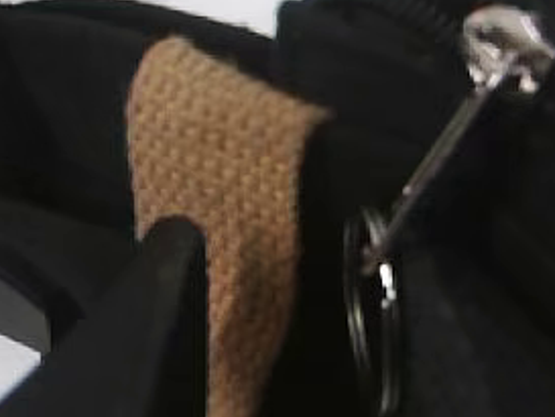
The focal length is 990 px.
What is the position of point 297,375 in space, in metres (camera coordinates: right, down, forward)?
(0.002, 0.019, 0.118)

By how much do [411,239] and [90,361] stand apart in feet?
0.119

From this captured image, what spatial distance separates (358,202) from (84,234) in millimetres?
55

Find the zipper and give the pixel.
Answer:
(507,53)

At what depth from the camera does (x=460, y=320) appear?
3.66 inches

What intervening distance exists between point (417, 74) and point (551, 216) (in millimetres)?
21

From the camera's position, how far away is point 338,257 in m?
0.112

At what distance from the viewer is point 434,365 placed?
94 mm

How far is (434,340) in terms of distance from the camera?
0.094 m

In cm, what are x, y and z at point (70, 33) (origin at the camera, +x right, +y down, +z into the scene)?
(-2.9, -2.4, 13.8)

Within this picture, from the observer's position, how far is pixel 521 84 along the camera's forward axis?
0.097 m

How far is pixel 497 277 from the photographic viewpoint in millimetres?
102

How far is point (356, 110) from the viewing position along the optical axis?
4.43 inches

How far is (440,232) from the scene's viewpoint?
10.8 cm

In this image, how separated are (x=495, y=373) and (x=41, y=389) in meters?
0.037
